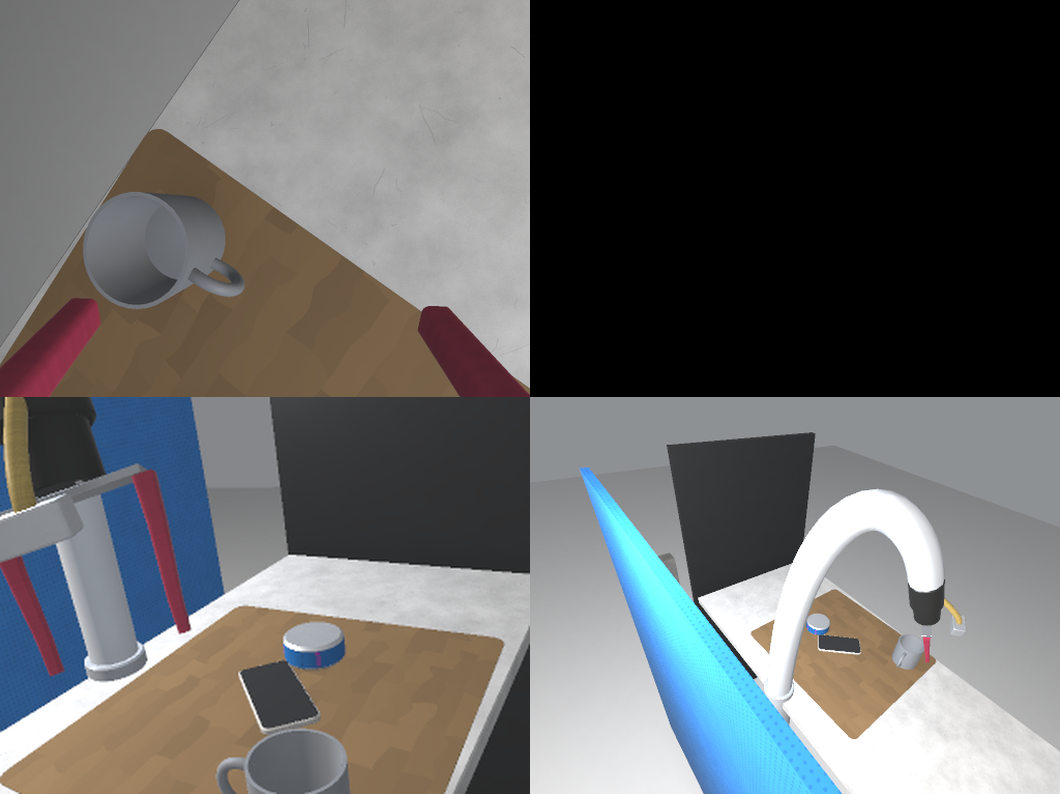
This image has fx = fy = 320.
In the actual world, the mug at [154, 249] is how far from the spot at [145, 178]?
A. 7.1 cm
B. 1.7 cm
C. 3.4 cm
D. 14.6 cm
A
The spot at [145, 178] — depth?
A. 14.6 cm
B. 6.7 cm
C. 31.8 cm
C
Is the mug at [154, 249] more remote from the camera than the spot at [498, 152]?
A. Yes
B. No
A
Give the depth of the spot at [323, 242] relative to the camera.
A. 300.9 cm
B. 28.4 cm
C. 62.4 cm
D. 137.1 cm
B
How far away from the viewer does the spot at [184, 152] sit?
A. 10.3 cm
B. 54.1 cm
C. 31.1 cm
D. 17.9 cm
C
Between the spot at [289, 324] and the spot at [215, 3], which is nearer the lens?
A. the spot at [215, 3]
B. the spot at [289, 324]
B
Does the gap between the lens and the spot at [96, 78] exceed 61 cm?
A. No
B. Yes
B
If I drew a straight line from the spot at [184, 152] to the spot at [498, 152], how long would it be?
A. 7.0 cm
B. 13.9 cm
C. 53.7 cm
D. 27.3 cm
D
